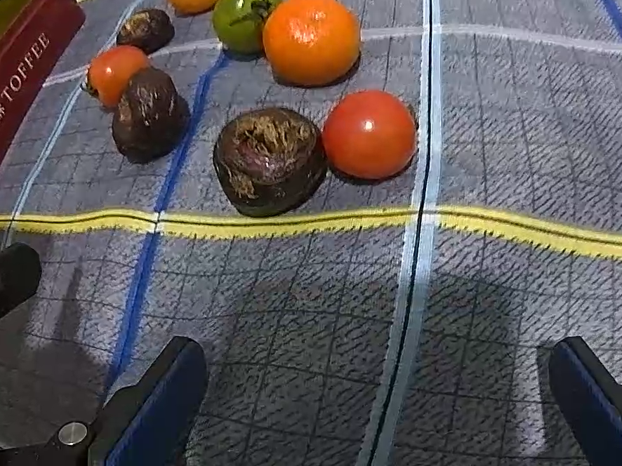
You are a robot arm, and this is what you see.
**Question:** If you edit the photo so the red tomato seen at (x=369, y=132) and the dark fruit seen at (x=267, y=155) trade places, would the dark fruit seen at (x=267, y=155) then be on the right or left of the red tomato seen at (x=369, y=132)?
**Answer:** right

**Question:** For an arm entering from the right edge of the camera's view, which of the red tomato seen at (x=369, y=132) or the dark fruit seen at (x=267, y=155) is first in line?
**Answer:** the red tomato

